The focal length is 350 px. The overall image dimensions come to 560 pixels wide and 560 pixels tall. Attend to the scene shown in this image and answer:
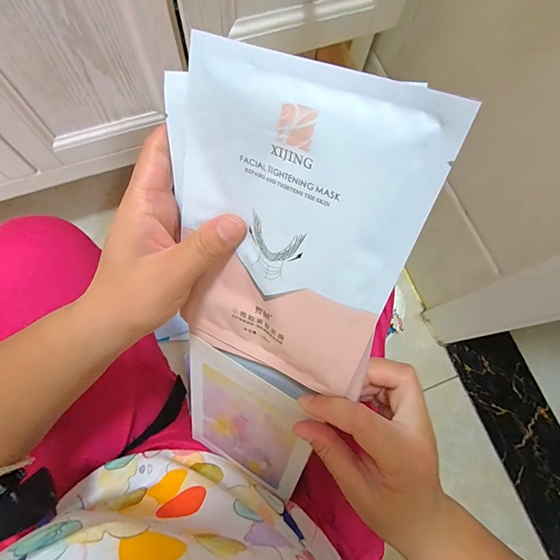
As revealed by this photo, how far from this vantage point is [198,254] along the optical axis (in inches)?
7.53

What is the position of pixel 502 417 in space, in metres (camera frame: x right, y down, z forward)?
(0.500, 0.309, 0.789)

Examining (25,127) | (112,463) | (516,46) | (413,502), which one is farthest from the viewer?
(25,127)

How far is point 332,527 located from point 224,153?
0.363 metres

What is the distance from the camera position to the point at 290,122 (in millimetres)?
153

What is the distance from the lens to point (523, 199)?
1.631 ft

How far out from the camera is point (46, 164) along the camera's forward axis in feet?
2.010

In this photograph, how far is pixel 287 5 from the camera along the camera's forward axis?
0.410 metres

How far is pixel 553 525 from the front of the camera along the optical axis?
0.746 m

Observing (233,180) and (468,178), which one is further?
(468,178)

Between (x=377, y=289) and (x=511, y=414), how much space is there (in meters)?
0.838

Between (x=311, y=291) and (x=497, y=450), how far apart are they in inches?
33.05

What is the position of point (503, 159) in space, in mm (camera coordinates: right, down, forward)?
(330, -178, 520)

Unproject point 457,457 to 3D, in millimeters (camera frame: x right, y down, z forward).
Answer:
(387, 386, 765)

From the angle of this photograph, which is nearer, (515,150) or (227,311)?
(227,311)

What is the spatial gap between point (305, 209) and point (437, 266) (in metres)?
0.752

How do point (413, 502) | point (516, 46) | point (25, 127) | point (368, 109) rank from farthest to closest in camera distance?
point (25, 127), point (516, 46), point (413, 502), point (368, 109)

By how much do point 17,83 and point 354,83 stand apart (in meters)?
0.553

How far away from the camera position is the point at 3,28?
414 mm

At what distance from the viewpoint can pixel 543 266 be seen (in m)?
0.479

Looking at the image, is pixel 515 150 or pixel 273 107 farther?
pixel 515 150

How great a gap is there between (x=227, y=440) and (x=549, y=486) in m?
0.831

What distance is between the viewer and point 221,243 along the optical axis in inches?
7.64
